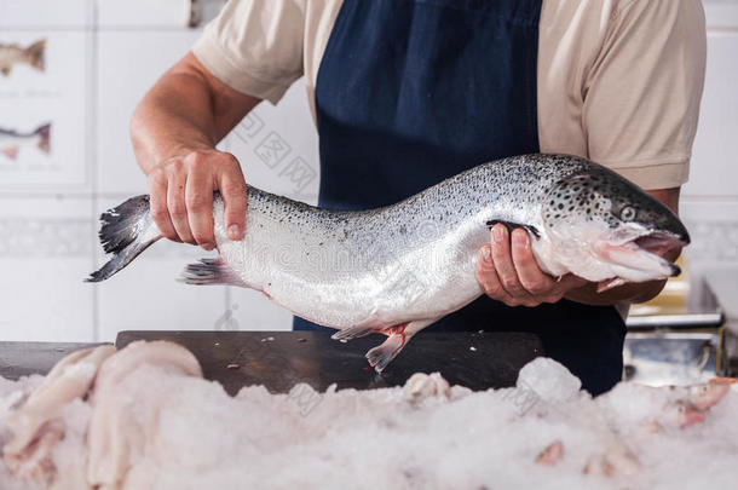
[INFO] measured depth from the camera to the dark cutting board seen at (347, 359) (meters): 1.376
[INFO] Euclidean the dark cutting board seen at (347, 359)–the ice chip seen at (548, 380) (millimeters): 325
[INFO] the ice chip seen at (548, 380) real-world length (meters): 0.060
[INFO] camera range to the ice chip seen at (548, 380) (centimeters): 112.0
